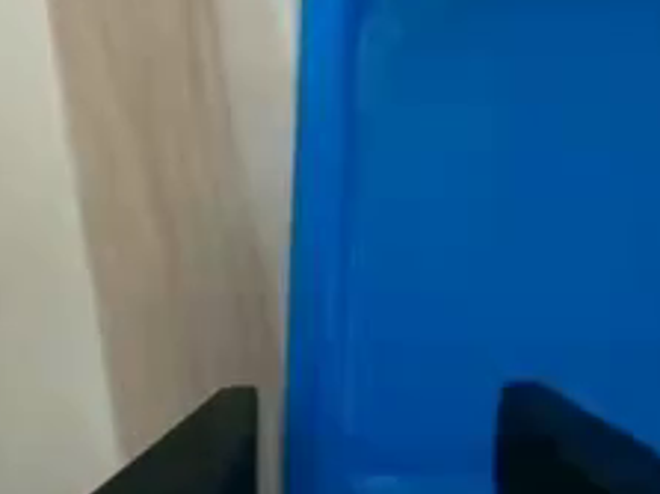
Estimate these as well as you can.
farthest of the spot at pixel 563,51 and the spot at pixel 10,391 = The spot at pixel 563,51
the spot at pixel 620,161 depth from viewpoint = 18.2 cm
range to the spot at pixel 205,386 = 16.2 cm
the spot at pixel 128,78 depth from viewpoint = 18.2 cm
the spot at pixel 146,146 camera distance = 17.7 cm
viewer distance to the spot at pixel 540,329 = 17.4 cm
